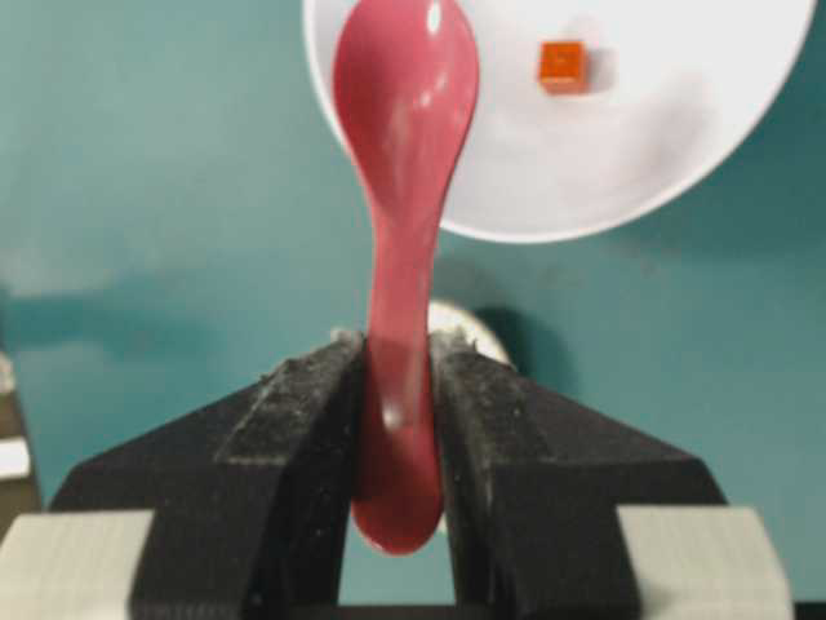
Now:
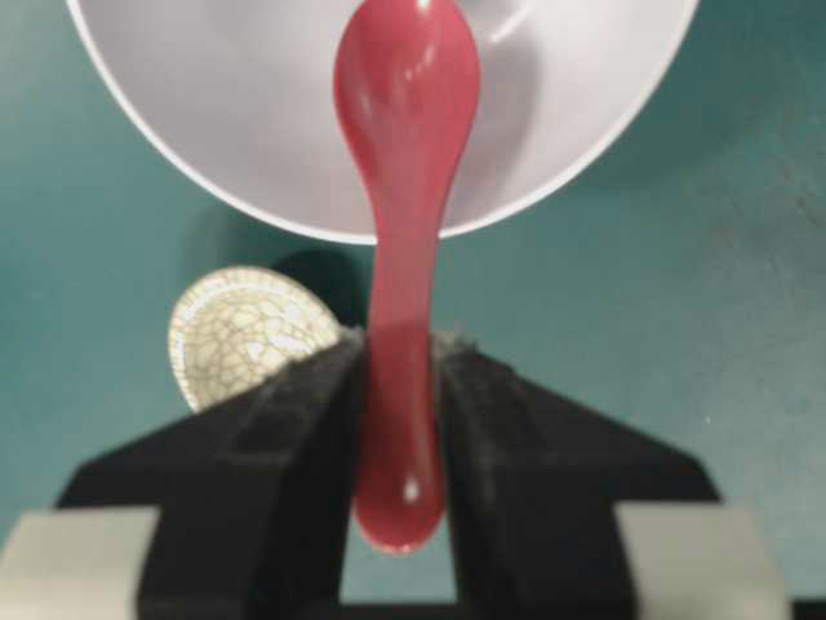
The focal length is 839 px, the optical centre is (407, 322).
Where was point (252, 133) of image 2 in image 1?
hidden
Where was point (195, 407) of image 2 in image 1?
hidden
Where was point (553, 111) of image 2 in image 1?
[698, 139]
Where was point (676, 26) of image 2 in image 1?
[800, 41]
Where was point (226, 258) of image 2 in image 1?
hidden
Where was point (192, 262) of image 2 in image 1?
hidden
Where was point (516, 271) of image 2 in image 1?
[679, 330]
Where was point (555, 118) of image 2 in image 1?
[700, 142]
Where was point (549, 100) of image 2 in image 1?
[696, 133]
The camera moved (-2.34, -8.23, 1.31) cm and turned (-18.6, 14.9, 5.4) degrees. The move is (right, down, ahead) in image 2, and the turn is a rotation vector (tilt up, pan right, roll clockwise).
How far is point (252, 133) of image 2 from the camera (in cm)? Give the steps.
Same point in image 1: hidden, so can't triangulate
Estimated depth ≈ 22.9 cm
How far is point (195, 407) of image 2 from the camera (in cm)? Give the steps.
Same point in image 1: hidden, so can't triangulate
Estimated depth ≈ 29.4 cm
